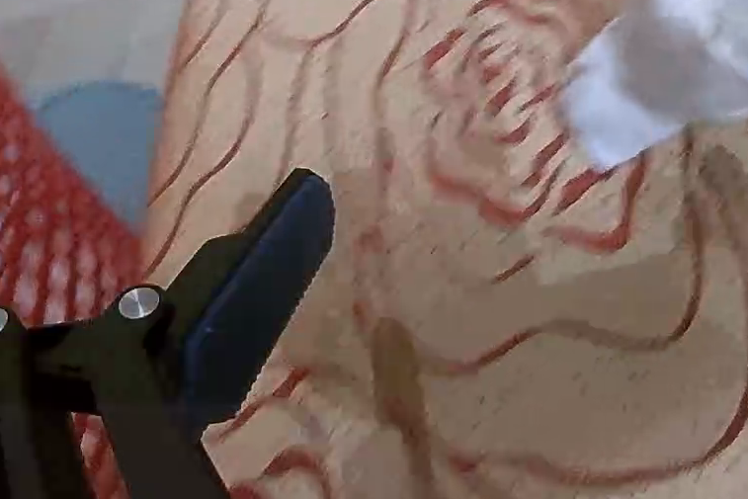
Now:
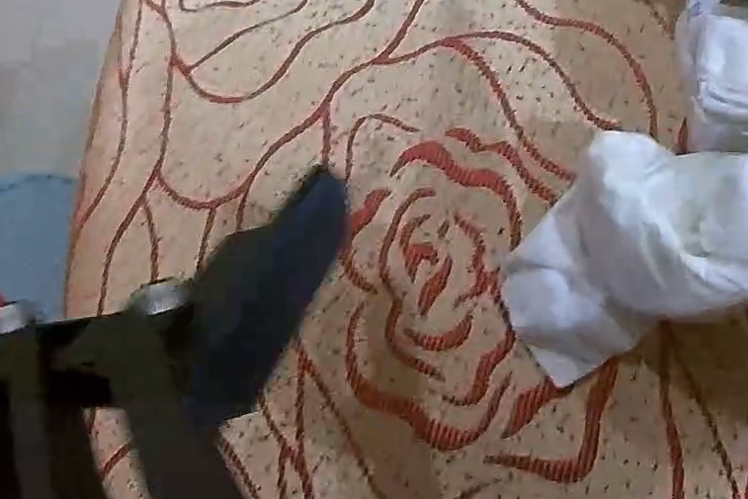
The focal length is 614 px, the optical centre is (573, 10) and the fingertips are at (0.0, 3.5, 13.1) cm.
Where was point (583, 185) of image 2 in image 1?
[629, 3]
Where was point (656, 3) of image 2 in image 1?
out of view
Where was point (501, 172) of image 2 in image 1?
[558, 16]
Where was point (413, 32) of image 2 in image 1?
out of view
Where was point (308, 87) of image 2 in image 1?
out of view
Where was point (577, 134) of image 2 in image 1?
out of view
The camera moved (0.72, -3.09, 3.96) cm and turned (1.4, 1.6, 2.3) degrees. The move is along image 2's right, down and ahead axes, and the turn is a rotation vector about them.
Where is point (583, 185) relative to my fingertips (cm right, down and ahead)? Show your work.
Same point in image 1: (629, 3)
Lens distortion: small
Corrected for the turn = (629, 3) rotated by (-1.4, -1.6, -2.3) degrees = (612, 16)
Parallax in y = 16 − 185 = -169 px
Pixels from centre = 16 − 10 = 6 px
Depth = (focal length × move down − pixels from centre × move ahead) / parallax = (614 × (-3.09) − 6 × 3.96) / (-169) = (-1897.26 − 23.76) / (-169) = -1921.02 / (-169) = 11.4 cm
Right of the camera = (x − centre x) × depth / focal length = (583 − 573) × 11.4 / 614 = 0.2 cm
Down from the camera = (y − centre y) × depth / focal length = (185 − 10) × 11.4 / 614 = 3.2 cm
From the fingertips = (right, down, depth) − fingertips = (0.2, 3.2, 11.4) − (0.0, 3.5, 13.1) = (0.2, -0.3, -1.7) cm
Between the fingers? yes
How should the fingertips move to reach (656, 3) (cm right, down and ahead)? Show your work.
Same point in image 1: out of view, so can't triangulate
Depth ≈ 17.2 cm
Right of the camera = (x − centre x) × depth / focal length = (656 − 573) × 17.2 / 614 = 2.3 cm
Down from the camera = (y − centre y) × depth / focal length = (3 − 10) × 17.2 / 614 = -0.2 cm
From the fingertips = (right, down, depth) − fingertips = (2.3, -0.2, 17.2) − (0.0, 3.5, 13.1) = (2.3, -3.7, 4.1) cm
Between the fingers? no
